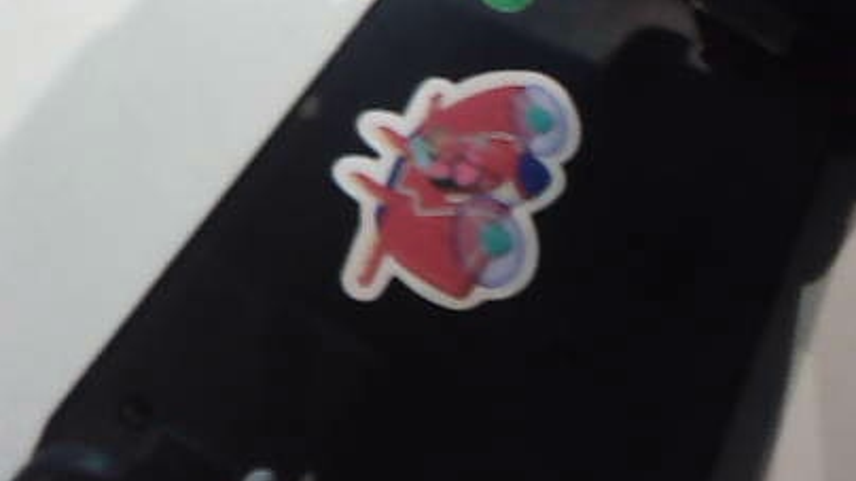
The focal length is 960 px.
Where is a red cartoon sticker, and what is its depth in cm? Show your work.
Pixel: (467, 164)
Edge pixels: (346, 190), (560, 190)
Span in pixels = 560 - 346 = 214 px
Real span: about 3.4 cm
Distance from the camera = focal length * real span / span in pixels = 960 * 3.4 / 214 = 15.3 cm
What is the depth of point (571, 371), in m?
0.138
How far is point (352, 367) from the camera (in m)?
0.132
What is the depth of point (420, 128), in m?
0.153
